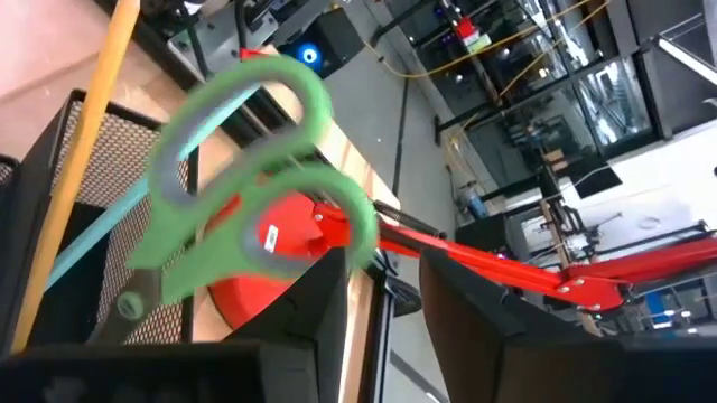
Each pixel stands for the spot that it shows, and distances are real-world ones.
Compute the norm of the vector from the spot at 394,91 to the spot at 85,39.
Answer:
About 344.1 cm
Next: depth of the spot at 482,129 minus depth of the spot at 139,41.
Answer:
About 437.0 cm
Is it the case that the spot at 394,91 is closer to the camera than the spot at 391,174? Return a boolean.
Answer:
False
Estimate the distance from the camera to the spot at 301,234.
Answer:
About 32.4 cm
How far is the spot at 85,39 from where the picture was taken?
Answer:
About 25.8 cm
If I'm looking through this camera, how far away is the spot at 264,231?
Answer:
About 29.1 cm
